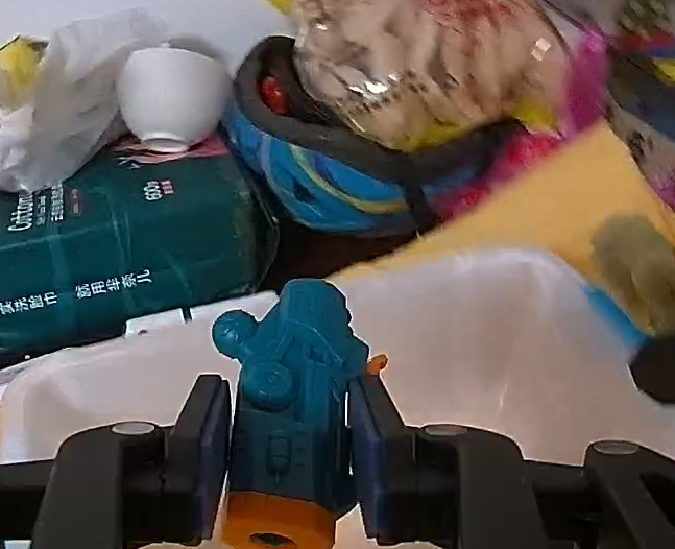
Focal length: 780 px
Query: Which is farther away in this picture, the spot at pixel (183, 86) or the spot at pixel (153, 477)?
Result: the spot at pixel (183, 86)
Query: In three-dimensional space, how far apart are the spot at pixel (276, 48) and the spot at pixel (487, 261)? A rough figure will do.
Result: 342 millimetres
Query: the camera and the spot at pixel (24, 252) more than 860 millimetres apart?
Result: nope
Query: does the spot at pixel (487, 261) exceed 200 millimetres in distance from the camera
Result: yep
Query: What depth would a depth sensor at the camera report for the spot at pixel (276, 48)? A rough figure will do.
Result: 632 millimetres
